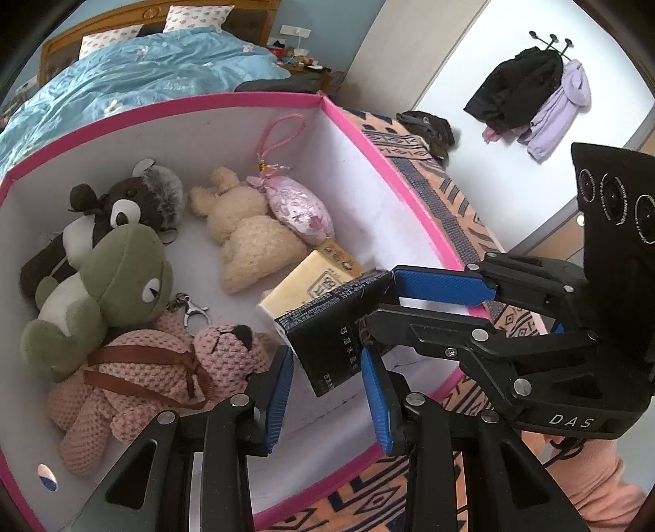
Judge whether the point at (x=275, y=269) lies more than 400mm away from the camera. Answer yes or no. no
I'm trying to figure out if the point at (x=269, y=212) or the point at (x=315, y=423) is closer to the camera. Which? point at (x=315, y=423)
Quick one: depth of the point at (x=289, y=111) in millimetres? 179
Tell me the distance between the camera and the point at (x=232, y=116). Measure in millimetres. 157
